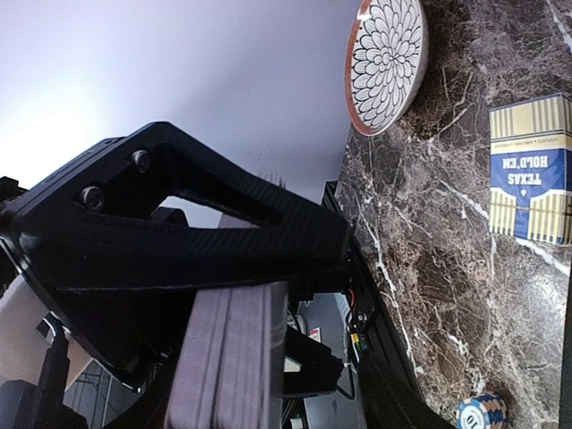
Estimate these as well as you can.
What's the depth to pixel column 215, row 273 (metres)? 0.074 m.
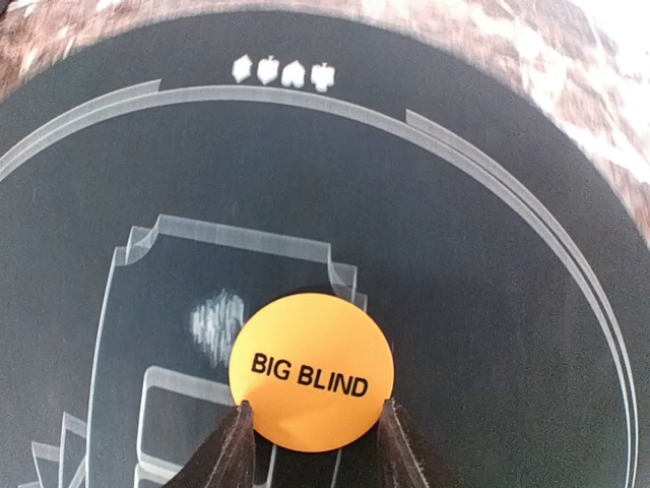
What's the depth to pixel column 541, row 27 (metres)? 0.143 m.
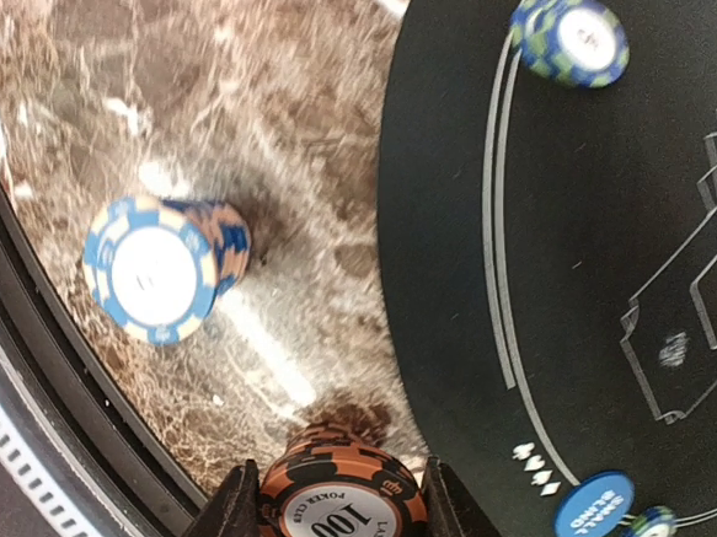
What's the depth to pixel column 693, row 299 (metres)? 0.167 m.
